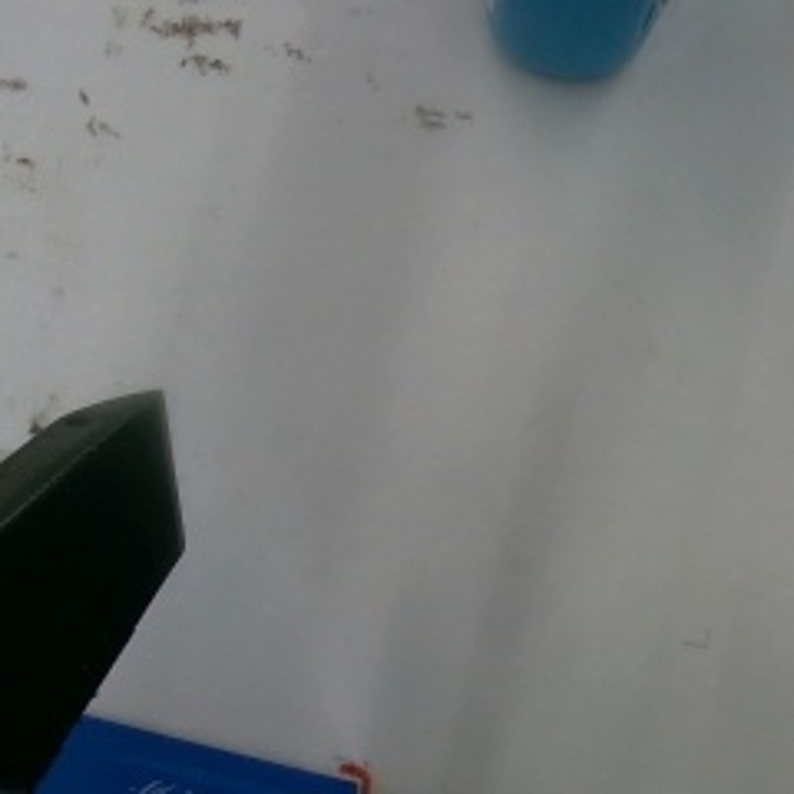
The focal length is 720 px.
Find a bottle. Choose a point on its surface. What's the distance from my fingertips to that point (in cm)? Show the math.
Where the fingertips would meet: pixel (495, 445), depth ~ 11.4 cm
Bottle: pixel (570, 41), depth ~ 18.2 cm
Forward = object depth - fingertip depth = 18.2 - 11.4 = 6.8 cm
Right of the fingertips ~ 2.5 cm
Down from the fingertips ~ -9.8 cm
Total distance = sqrt(forward**2 + right**2 + down**2) = sqrt(6.8**2 + 2.5**2 + (-9.8)**2) = 12.2 cm
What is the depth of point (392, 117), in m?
0.206
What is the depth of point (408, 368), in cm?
20.4
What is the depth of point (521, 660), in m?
0.200
